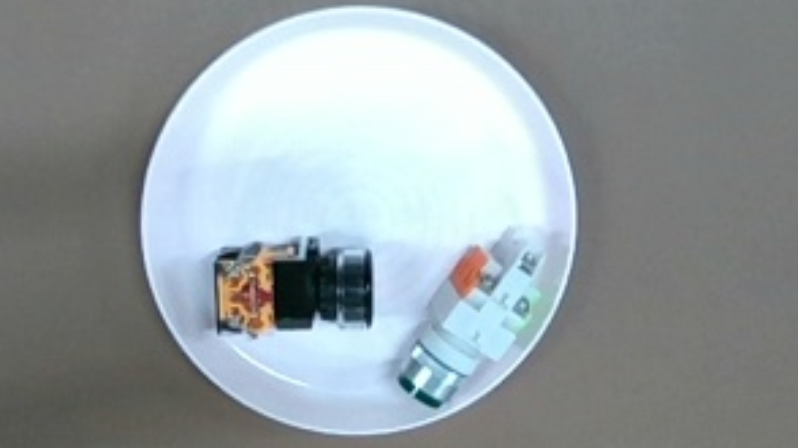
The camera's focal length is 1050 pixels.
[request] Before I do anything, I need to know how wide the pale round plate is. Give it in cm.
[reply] ~18.4cm.
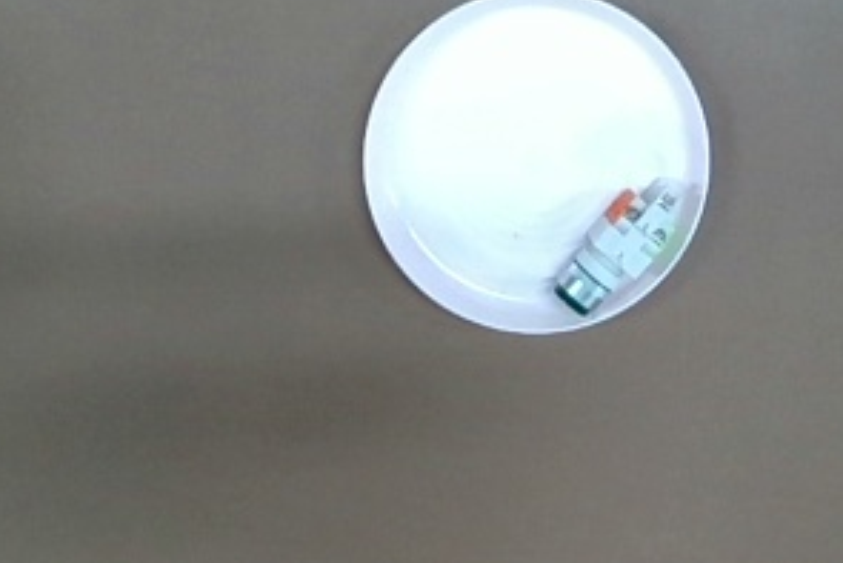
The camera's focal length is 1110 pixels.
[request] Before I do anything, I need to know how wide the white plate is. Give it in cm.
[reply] ~18.3cm.
